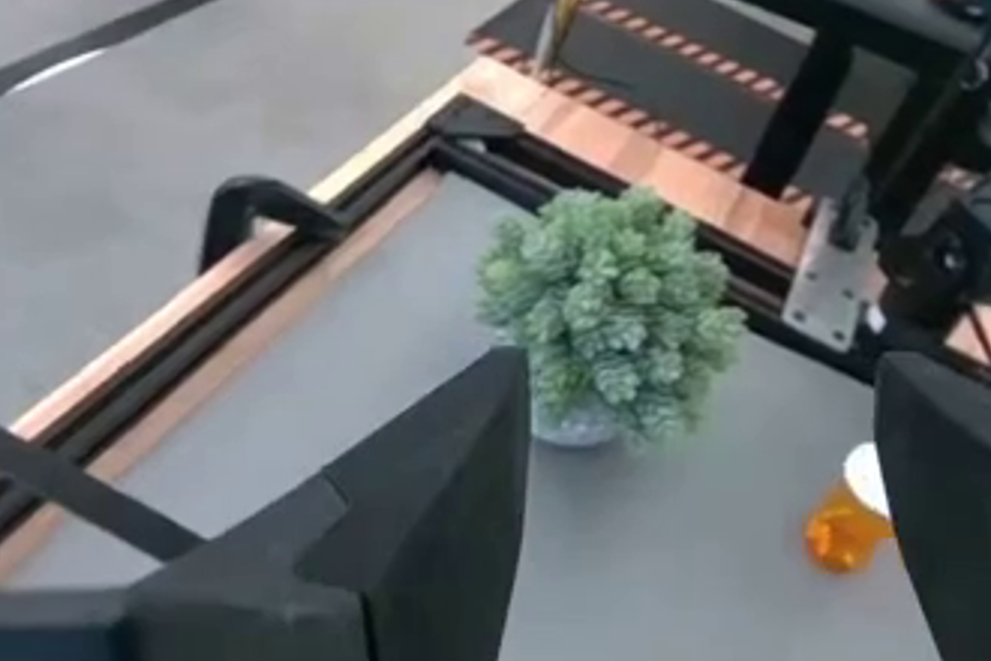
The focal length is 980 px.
- fingertips → the small green plant: 370 mm
